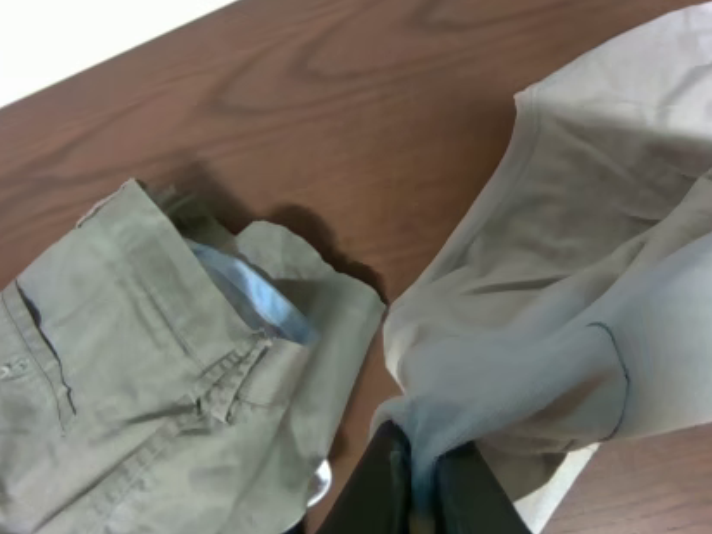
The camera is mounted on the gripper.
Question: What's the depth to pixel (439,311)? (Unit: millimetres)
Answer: About 368 mm.

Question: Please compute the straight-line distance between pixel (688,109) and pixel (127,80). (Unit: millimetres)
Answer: About 499 mm.

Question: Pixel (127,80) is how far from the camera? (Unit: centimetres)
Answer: About 56.5 cm.

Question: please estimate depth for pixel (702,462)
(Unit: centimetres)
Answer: About 32.0 cm.

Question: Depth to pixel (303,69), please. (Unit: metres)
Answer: About 0.494 m.

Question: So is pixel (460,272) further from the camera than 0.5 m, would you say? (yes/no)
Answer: No.

